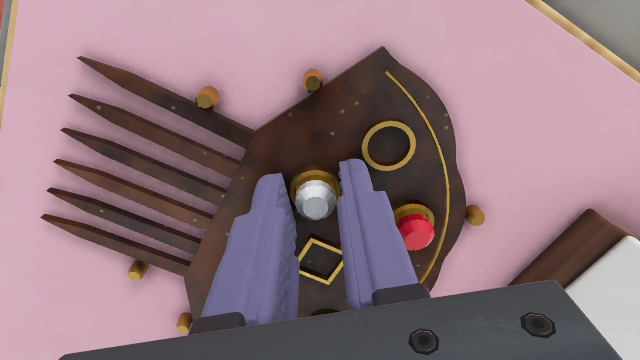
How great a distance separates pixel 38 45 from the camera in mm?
133

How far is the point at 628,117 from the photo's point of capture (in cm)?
15.0

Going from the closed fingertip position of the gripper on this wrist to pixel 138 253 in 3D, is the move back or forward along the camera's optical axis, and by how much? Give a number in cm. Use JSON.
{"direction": "forward", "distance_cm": 2.0}

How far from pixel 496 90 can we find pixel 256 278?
0.119 meters

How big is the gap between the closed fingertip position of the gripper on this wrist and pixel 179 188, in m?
0.061

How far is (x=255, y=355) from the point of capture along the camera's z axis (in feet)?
0.200

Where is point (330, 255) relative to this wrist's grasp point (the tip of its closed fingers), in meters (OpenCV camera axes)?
(0.007, 0.031, 0.023)

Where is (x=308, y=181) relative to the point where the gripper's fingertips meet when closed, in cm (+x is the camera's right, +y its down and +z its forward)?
(-0.3, -0.6, -0.6)

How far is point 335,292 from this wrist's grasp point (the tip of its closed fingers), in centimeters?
6.4

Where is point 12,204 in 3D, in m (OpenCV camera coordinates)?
(-0.142, 0.011, 0.164)

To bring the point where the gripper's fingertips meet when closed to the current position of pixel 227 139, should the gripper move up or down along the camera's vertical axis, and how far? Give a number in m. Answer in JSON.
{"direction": "up", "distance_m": 0.023}

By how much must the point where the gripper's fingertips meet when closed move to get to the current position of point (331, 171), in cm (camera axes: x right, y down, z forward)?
(0.7, -1.0, 0.1)

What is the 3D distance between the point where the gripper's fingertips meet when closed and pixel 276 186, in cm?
2.3

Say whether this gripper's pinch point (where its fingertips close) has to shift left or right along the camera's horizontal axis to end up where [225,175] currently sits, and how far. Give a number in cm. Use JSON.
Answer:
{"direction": "left", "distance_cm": 4.0}

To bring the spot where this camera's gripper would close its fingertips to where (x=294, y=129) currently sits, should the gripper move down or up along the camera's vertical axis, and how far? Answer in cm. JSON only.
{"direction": "up", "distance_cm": 2.7}

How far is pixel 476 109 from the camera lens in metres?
0.147

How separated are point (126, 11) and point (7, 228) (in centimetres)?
12.3

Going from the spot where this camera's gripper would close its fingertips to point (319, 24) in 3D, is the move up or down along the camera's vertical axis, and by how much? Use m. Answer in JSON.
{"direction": "up", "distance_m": 0.064}

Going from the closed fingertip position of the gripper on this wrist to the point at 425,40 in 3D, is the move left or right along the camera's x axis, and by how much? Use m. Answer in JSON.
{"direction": "right", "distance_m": 0.041}

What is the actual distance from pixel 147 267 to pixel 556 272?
201 mm
